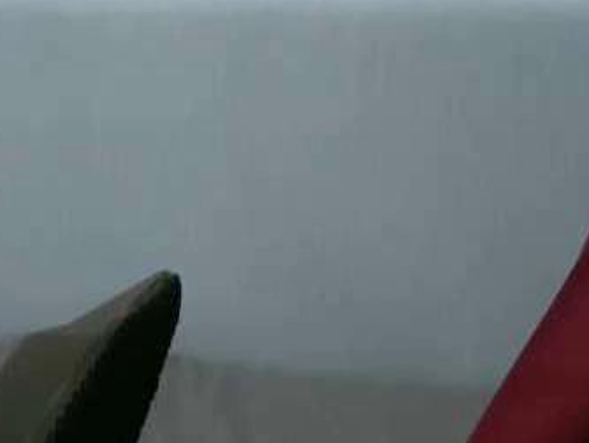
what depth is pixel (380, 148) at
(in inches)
about 27 inches
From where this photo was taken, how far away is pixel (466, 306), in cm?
about 68 centimeters
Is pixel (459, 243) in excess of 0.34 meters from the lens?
yes
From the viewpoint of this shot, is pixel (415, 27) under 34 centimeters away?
no
